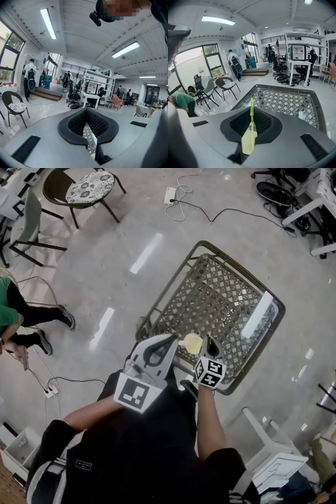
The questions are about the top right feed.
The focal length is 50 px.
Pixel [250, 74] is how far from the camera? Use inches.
110 in
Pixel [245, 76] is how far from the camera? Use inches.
112 in
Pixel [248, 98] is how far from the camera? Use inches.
17 in
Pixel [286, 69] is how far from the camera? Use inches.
78 in
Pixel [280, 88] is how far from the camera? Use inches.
17 in
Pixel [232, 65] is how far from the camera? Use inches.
85 in
